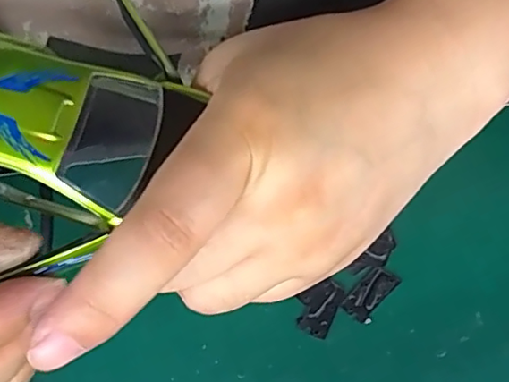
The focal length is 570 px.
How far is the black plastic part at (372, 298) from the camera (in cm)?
31.9
